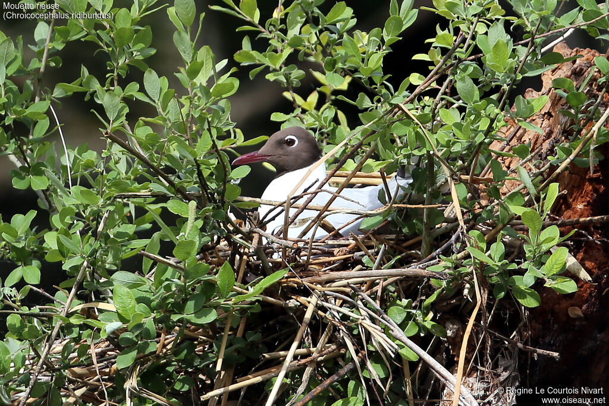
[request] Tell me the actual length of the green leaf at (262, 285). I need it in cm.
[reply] 4.8 cm end to end.
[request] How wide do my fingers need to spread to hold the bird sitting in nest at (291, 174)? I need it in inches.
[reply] Just about 4.1 in.
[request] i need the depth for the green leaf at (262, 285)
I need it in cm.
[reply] Roughly 72.3 cm from the viewpoint.
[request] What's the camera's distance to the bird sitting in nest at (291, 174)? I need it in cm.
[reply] About 106.6 cm.
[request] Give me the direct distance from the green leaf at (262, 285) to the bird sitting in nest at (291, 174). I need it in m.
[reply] It's about 0.357 m.
